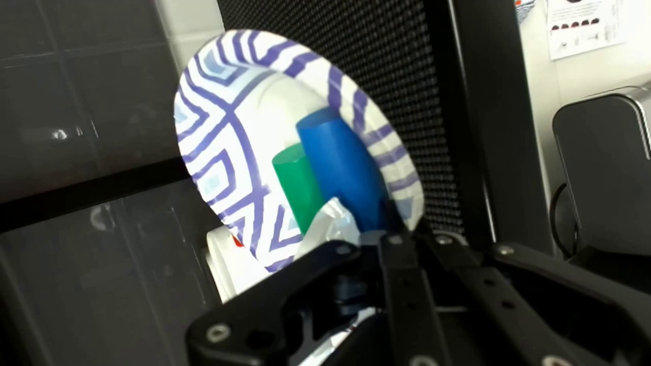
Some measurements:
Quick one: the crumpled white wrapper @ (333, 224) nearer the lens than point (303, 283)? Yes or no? No.
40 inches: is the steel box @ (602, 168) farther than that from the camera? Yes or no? No.
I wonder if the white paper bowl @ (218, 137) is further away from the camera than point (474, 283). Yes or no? Yes.
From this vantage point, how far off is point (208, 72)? About 6.7 inches.
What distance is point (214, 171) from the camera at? About 8.5 inches.
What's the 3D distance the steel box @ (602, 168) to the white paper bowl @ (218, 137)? About 22.5 inches.
